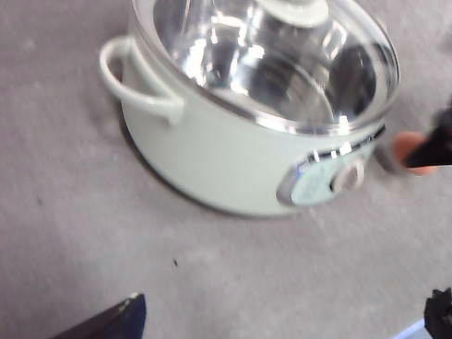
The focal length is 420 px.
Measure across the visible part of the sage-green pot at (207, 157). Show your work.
Real size ≈ 23.4 cm
Edges: (122, 108), (387, 108)
Size in pixels = 387 - 122 = 265 px
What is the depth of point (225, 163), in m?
0.331
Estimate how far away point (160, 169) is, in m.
0.372
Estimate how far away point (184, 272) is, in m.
0.365
